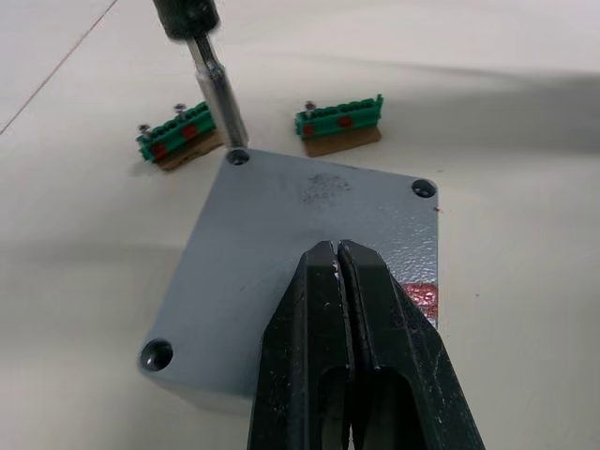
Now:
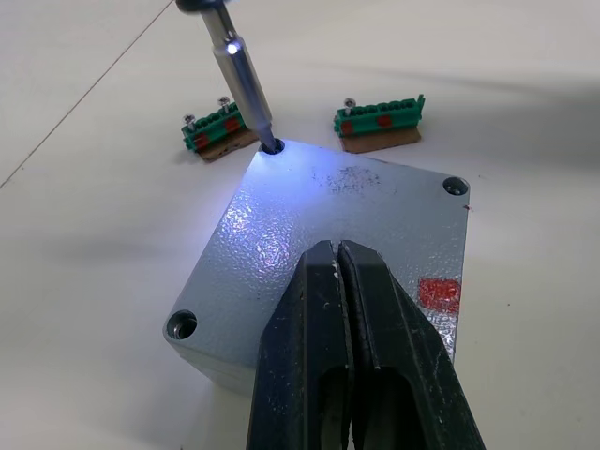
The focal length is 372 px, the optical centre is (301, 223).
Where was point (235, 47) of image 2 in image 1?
moved
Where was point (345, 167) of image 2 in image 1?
[314, 175]
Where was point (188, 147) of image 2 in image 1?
[145, 158]
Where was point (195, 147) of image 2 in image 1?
[153, 157]
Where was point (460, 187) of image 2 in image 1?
[428, 188]
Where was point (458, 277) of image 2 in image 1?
[434, 281]
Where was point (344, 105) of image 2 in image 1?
[304, 108]
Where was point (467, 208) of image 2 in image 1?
[436, 210]
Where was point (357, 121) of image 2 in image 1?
[318, 123]
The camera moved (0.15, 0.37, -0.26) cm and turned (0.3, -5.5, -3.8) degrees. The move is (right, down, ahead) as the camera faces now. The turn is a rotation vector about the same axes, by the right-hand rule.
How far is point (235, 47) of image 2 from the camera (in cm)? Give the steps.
In image 1: it moved, so can't triangulate
Depth ≈ 10.4 cm
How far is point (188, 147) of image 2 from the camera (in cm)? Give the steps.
In image 1: (145, 158)
Lens distortion: small
Corrected for the turn = (145, 158) rotated by (-0.3, 5.5, 3.8) degrees = (190, 153)
Shift in y = 153 − 147 = 6 px, too small to triangulate
Depth ≈ 19.5 cm
